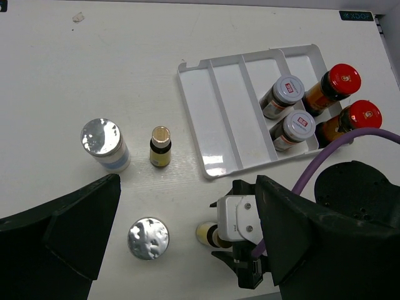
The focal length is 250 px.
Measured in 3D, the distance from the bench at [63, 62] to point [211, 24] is 369 millimeters.
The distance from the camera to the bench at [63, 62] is 541 millimeters.
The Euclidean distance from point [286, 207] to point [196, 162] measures 434 millimeters.
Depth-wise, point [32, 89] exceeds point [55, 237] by 433 millimeters.
